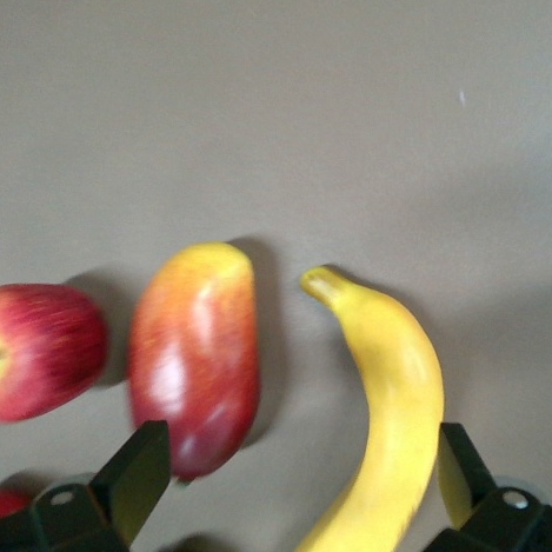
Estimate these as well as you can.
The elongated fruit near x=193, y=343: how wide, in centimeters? My estimate is 6.0 cm.
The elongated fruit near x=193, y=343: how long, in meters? That's around 0.110 m.
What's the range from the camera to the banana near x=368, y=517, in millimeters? The camera is 216 mm from the banana near x=368, y=517.
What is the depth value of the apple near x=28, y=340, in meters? That's 0.214 m.
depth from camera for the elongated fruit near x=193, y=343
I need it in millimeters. Approximately 209 mm.
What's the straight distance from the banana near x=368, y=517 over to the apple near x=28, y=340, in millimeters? Looks like 182 mm.
